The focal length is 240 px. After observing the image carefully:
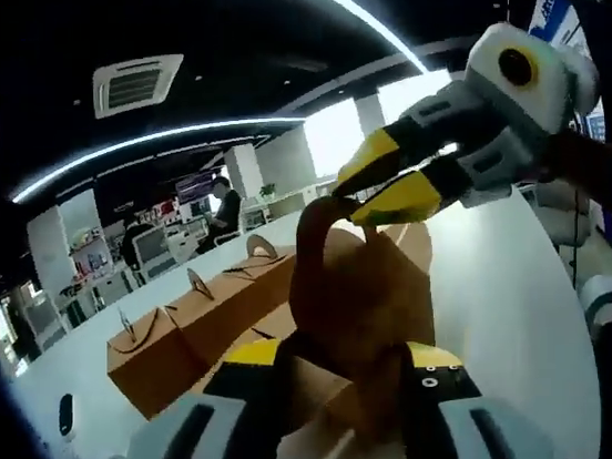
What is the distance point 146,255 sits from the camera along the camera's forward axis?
2.055 metres

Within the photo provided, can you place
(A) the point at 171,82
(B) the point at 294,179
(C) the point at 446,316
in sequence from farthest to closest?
(B) the point at 294,179 → (A) the point at 171,82 → (C) the point at 446,316

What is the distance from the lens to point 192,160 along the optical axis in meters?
5.247

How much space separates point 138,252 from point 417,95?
4.839 m

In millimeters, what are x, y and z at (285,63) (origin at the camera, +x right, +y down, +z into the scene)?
(-377, -2335, 2705)

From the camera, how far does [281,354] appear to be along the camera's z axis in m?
0.097

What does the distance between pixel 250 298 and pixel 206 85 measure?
10.910ft

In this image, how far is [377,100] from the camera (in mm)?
3958

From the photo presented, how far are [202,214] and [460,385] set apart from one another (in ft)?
11.333

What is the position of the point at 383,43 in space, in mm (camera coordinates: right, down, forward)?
(1018, -2811, 2545)

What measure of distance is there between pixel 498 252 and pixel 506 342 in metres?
0.193

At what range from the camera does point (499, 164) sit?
97 millimetres

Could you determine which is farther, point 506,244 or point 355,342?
point 506,244

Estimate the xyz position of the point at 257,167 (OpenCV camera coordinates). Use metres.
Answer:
(-1.309, -1.626, 6.006)

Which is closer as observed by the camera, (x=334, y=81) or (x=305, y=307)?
(x=305, y=307)

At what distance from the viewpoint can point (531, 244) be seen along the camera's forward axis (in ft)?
0.778

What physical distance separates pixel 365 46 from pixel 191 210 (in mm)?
3466

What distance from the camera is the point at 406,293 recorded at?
12.2 cm

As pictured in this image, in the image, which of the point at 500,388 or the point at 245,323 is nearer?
the point at 500,388

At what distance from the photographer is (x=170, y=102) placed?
8.066 feet

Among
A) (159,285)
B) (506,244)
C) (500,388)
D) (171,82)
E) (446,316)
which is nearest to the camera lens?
(500,388)

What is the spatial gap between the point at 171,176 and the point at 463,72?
21.716ft

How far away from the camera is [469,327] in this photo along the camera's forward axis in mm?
169
